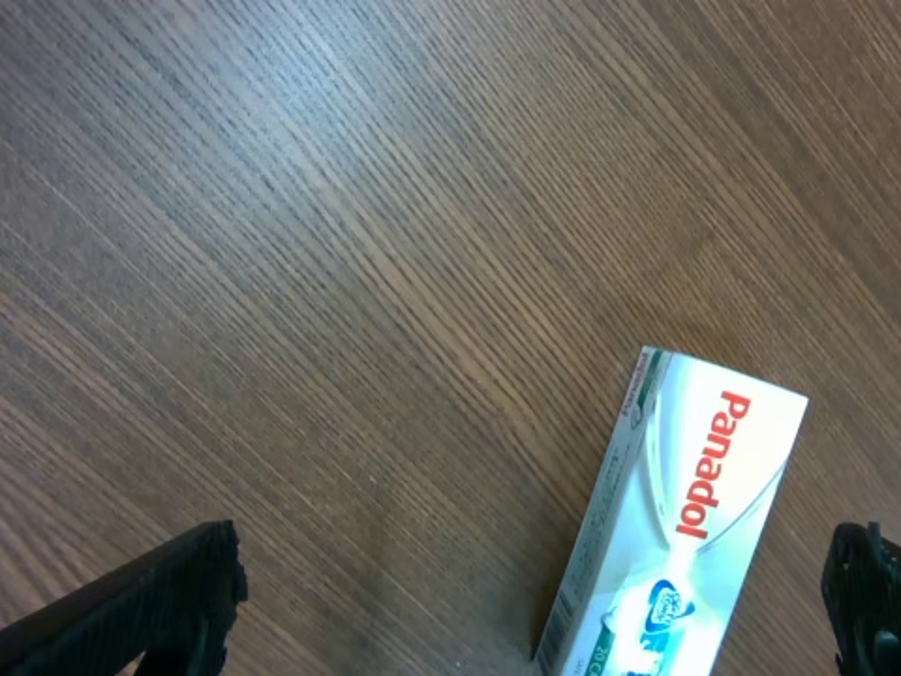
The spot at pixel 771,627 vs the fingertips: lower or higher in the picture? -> lower
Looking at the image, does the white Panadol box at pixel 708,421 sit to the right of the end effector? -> yes
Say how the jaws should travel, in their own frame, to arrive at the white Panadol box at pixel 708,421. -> right: 5.4 cm / down: 3.5 cm / forward: 8.9 cm
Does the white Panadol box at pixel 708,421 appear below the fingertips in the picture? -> no
